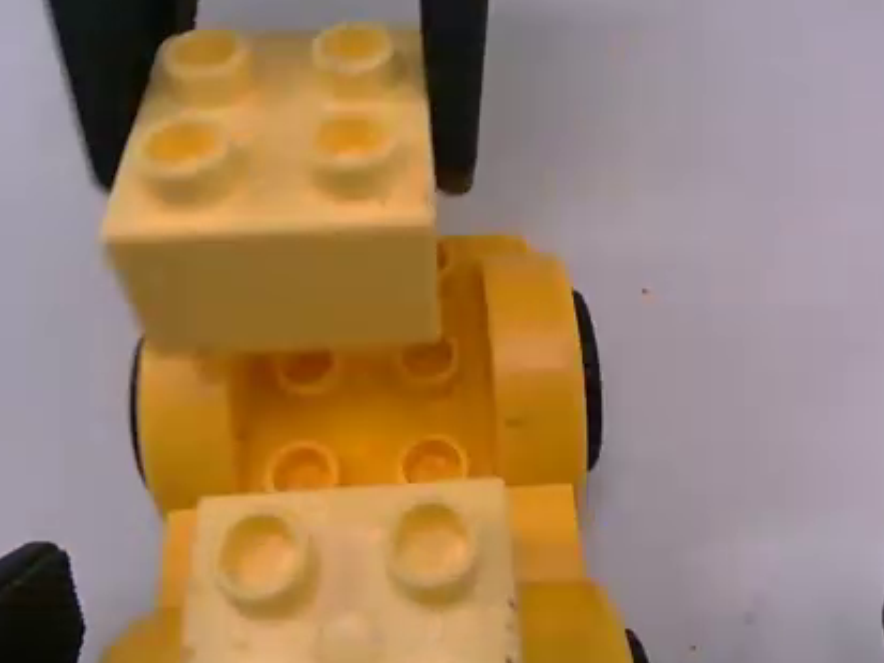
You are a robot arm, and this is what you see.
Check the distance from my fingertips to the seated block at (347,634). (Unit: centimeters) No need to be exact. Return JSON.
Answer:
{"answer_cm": 2}
